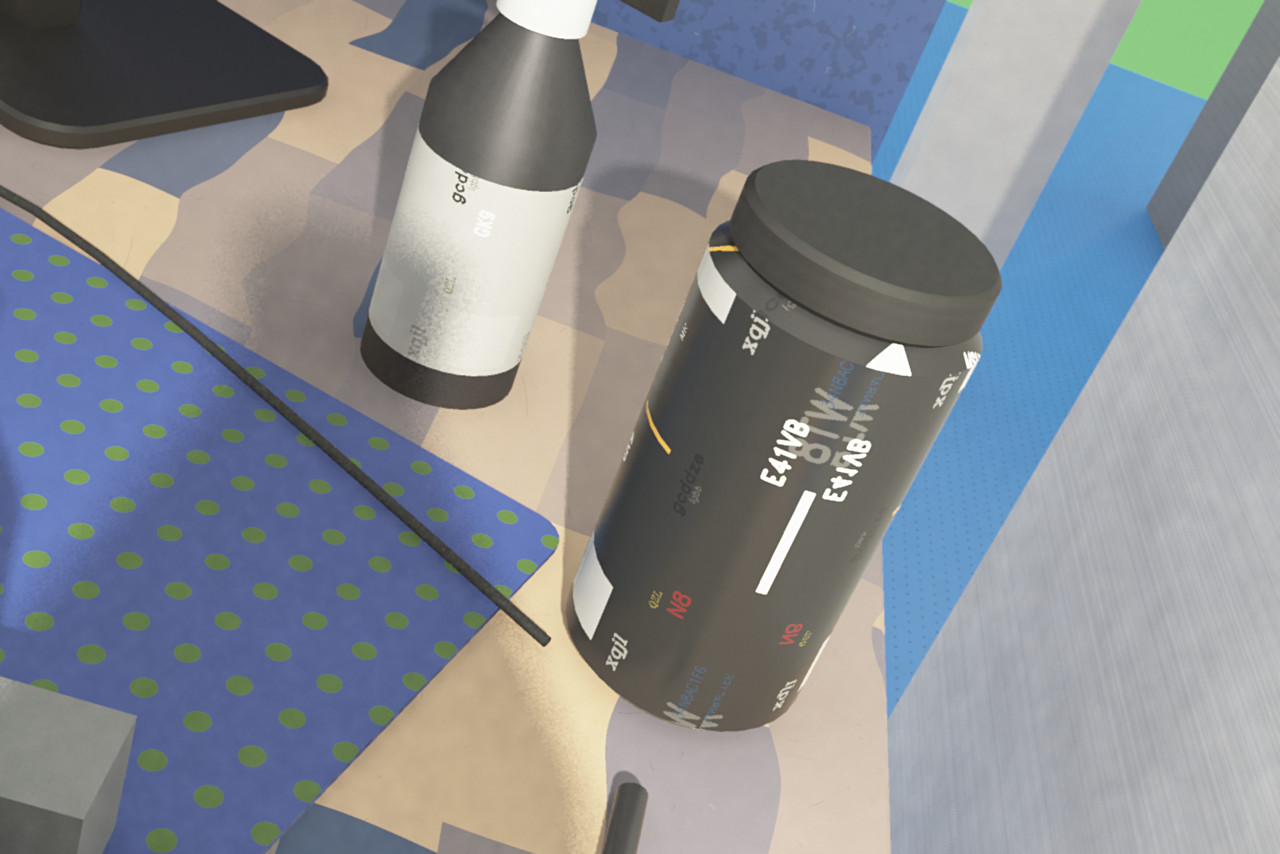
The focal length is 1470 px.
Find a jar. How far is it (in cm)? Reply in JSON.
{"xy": [777, 441], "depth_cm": 36.5}
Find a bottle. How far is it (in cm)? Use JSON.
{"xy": [483, 208], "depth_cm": 47.5}
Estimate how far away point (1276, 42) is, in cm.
305.4
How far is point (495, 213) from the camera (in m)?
0.48
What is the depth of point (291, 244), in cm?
57.5
